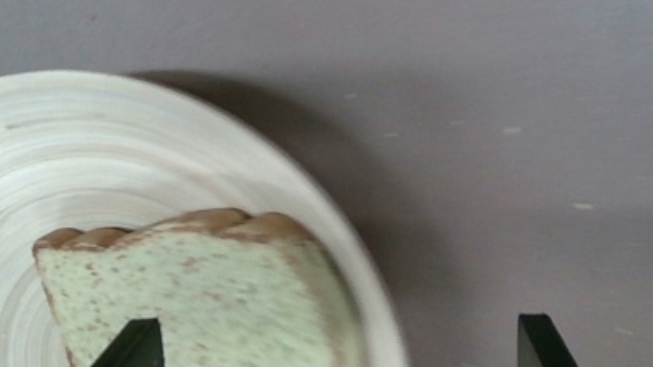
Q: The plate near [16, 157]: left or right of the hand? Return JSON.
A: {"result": "left"}
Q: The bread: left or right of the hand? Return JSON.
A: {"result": "left"}
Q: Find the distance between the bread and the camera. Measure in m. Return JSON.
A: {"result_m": 0.263}
